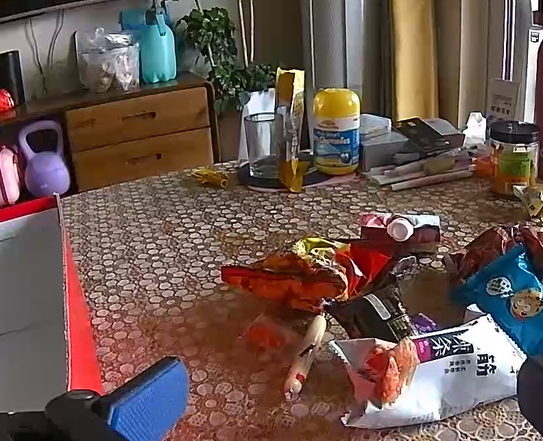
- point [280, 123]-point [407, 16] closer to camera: Point [280, 123].
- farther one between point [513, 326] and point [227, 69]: Point [227, 69].
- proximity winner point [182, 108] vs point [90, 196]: Point [90, 196].
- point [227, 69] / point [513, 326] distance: 156.9 cm.
